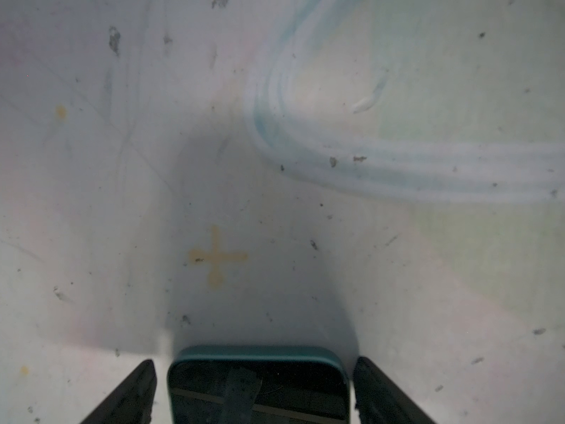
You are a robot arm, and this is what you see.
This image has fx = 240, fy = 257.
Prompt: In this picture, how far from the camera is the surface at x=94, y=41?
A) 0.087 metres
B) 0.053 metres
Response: A)

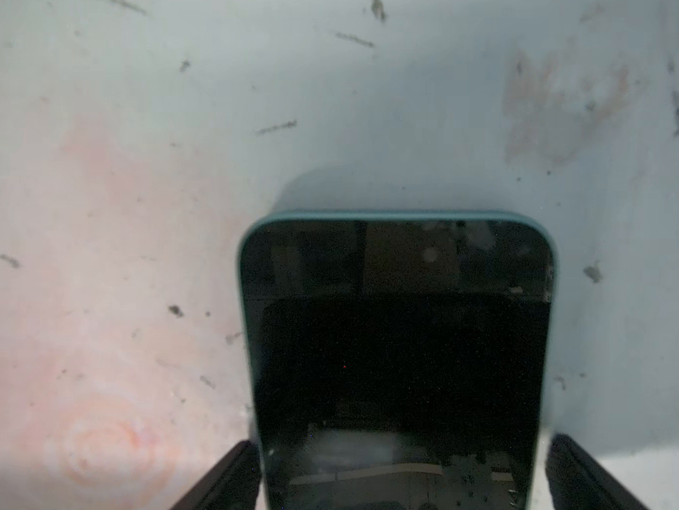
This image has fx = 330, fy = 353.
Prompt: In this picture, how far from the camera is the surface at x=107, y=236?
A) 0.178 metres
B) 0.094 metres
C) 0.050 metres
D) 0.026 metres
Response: B)

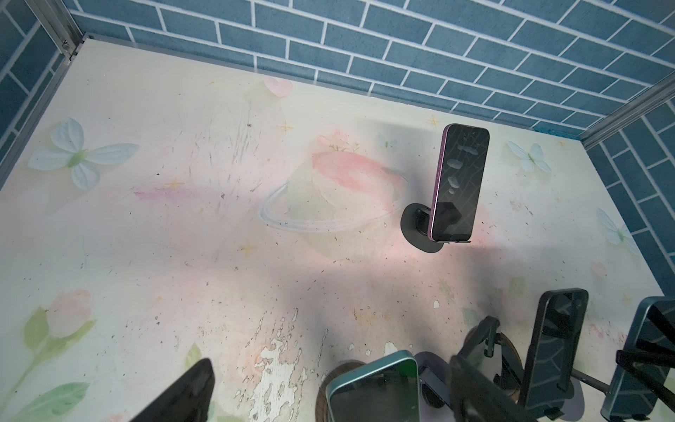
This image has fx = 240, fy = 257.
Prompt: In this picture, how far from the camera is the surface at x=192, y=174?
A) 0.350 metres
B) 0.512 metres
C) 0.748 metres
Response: A)

